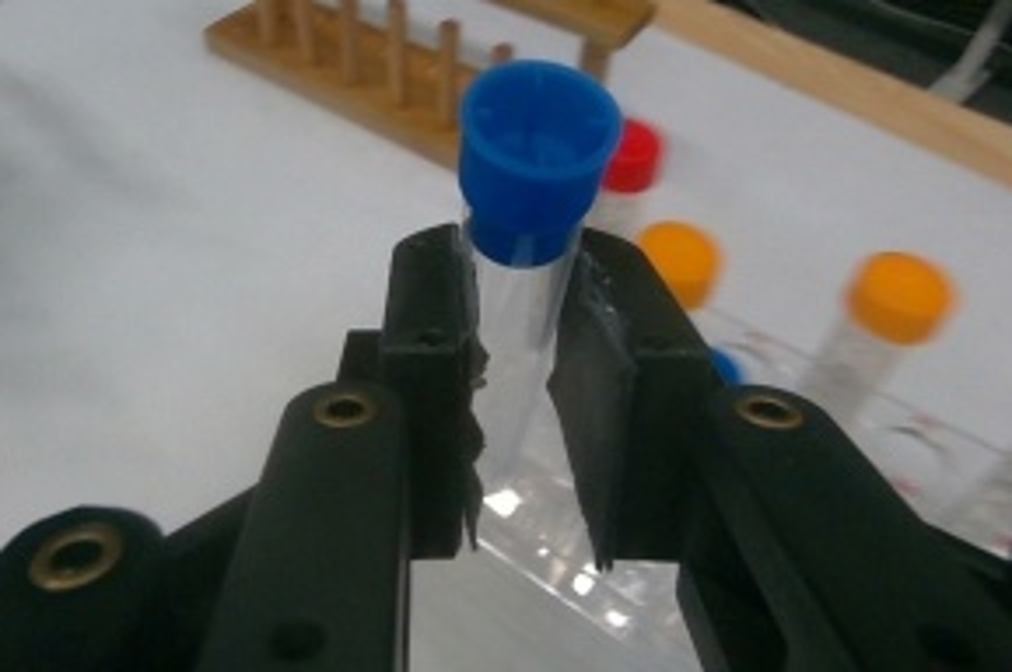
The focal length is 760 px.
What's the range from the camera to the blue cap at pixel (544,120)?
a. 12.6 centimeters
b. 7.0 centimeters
b
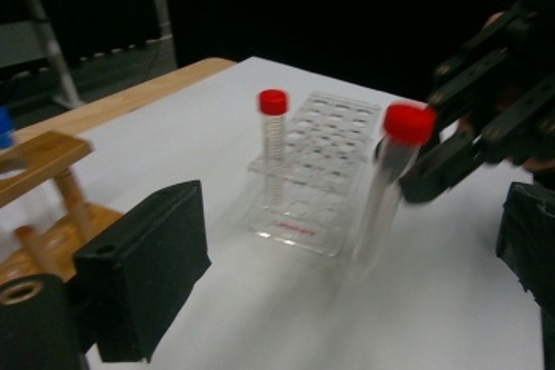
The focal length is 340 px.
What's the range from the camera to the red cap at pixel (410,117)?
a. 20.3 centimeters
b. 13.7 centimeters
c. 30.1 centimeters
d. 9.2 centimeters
b
